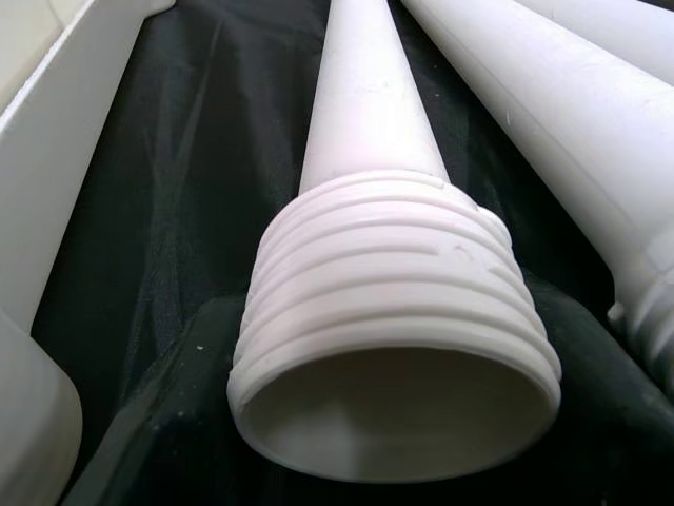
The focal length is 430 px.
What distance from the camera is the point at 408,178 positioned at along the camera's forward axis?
6.3cm

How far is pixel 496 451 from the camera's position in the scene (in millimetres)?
62

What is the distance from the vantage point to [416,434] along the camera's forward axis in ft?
0.221

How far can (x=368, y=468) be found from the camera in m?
0.066

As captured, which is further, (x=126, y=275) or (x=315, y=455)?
(x=126, y=275)

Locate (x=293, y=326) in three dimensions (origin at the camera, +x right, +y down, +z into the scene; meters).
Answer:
(-0.006, 0.010, 0.053)

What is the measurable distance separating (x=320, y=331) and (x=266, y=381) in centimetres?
1.0

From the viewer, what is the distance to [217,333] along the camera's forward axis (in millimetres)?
64

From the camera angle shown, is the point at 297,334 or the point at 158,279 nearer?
the point at 297,334

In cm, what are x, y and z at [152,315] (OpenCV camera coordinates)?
(-5.0, 1.9, 11.5)

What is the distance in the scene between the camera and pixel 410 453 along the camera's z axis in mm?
67

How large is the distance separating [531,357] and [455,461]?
23 millimetres

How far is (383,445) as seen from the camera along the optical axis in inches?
2.66

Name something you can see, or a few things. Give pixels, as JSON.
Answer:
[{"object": "leg", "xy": [369, 138]}]

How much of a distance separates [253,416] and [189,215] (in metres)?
0.098

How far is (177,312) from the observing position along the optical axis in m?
0.116

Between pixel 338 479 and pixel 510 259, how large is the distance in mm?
42

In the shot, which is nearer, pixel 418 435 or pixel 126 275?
pixel 418 435
